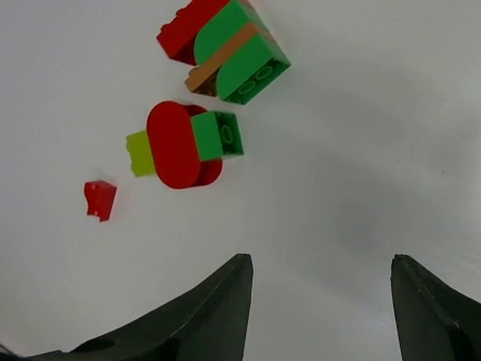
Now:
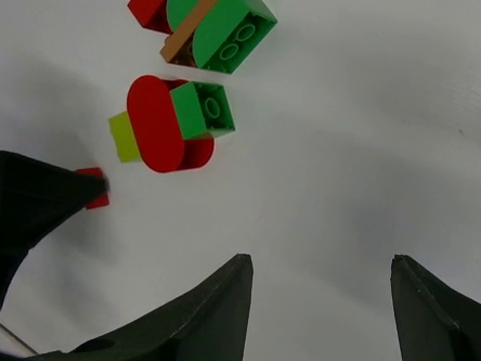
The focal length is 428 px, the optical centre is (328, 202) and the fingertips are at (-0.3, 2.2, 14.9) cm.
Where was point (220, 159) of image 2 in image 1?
[228, 179]
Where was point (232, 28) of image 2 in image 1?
[255, 70]
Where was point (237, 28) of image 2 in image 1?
[259, 70]
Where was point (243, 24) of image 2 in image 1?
[264, 66]
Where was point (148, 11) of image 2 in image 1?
[177, 45]
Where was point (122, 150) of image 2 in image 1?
[137, 165]
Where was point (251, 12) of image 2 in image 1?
[273, 58]
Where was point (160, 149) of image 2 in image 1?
[177, 167]
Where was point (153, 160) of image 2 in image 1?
[168, 177]
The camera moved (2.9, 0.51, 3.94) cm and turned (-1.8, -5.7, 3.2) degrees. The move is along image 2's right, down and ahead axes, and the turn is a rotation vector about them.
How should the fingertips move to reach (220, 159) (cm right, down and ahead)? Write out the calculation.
Same point in image 1: (228, 179)
Lens distortion: small
Corrected for the turn = (228, 179) rotated by (1.8, 5.7, -3.2) degrees = (270, 170)
Parallax in x = 270 − 220 = 50 px
Pixels from centre = 270 − 328 = -58 px
Depth = (focal length × move right − pixels from centre × move ahead) / parallax = (428 × 2.9 − (-58) × 3.94) / 50 = (1241.2 − (-228.52)) / 50 = 1469.72 / 50 = 29.4 cm
Right of the camera = (x − centre x) × depth / focal length = (220 − 328) × 29.4 / 428 = -7.4 cm
Down from the camera = (y − centre y) × depth / focal length = (159 − 202) × 29.4 / 428 = -3.0 cm
From the fingertips = (right, down, depth) − fingertips = (-7.4, -3.0, 29.4) − (-0.3, 2.2, 14.9) = (-7.1, -5.2, 14.5) cm
Between the fingers? no
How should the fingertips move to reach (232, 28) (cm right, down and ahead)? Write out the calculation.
Same point in image 1: (255, 70)
Lens distortion: small
Corrected for the turn = (255, 70) rotated by (1.8, 5.7, -3.2) degrees = (290, 60)
Parallax in x = 290 − 232 = 58 px
Pixels from centre = 290 − 328 = -38 px
Depth = (focal length × move right − pixels from centre × move ahead) / parallax = (428 × 2.9 − (-38) × 3.94) / 58 = (1241.2 − (-149.72)) / 58 = 1390.92 / 58 = 24.0 cm
Right of the camera = (x − centre x) × depth / focal length = (232 − 328) × 24.0 / 428 = -5.4 cm
Down from the camera = (y − centre y) × depth / focal length = (28 − 202) × 24.0 / 428 = -9.8 cm
From the fingertips = (right, down, depth) − fingertips = (-5.4, -9.8, 24.0) − (-0.3, 2.2, 14.9) = (-5.1, -12.0, 9.1) cm
Between the fingers? no
